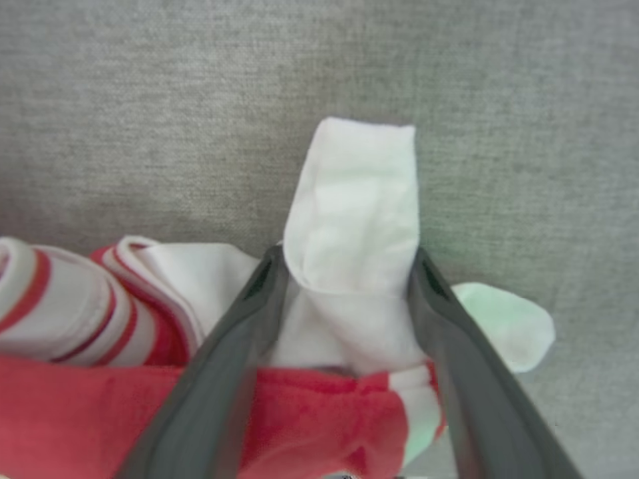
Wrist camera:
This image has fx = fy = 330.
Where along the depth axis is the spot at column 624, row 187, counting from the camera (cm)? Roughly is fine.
It's about 9 cm away.
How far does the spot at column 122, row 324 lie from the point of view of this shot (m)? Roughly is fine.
I'd estimate 0.07 m.
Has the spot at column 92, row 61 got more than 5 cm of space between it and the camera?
yep
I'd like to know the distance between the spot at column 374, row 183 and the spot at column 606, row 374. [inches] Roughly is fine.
Around 5 in.
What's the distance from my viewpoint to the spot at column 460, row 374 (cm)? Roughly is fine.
Approximately 7 cm.
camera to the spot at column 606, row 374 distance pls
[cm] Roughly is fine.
Somewhere near 11 cm.
